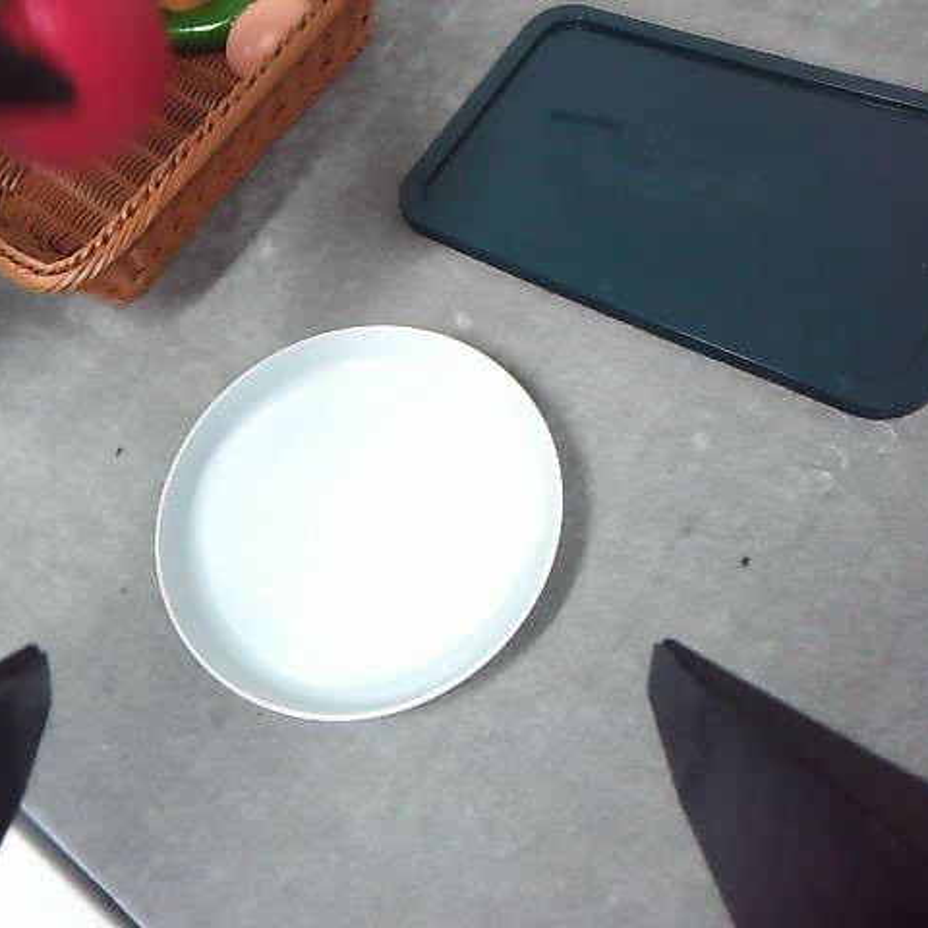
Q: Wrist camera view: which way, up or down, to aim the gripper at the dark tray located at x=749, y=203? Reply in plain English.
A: In the camera picture, the vertical way to aim at the dark tray is up.
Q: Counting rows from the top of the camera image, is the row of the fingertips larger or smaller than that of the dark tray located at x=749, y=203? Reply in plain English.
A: The row number is larger for the fingertips.
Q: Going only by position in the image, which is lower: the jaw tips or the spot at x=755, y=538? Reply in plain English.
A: In the image, the jaw tips appear lower than the spot at x=755, y=538.
